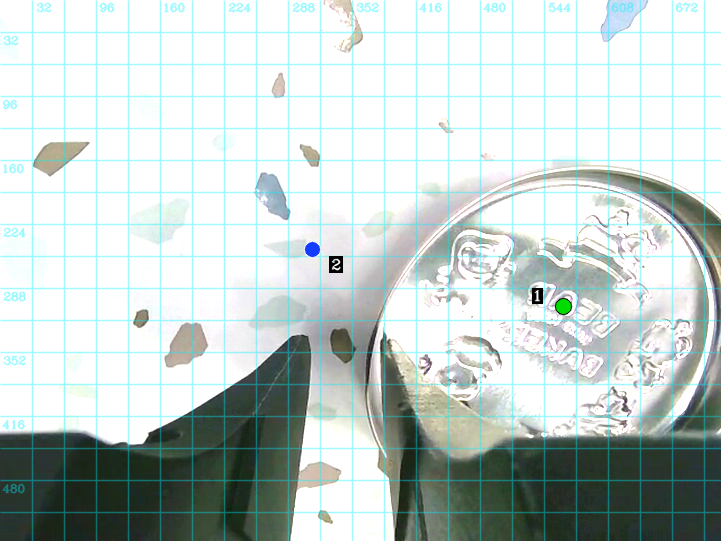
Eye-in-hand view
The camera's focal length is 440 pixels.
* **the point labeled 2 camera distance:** 14.6 centimeters
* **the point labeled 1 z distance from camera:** 15.7 centimeters
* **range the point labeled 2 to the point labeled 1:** 9.1 centimeters
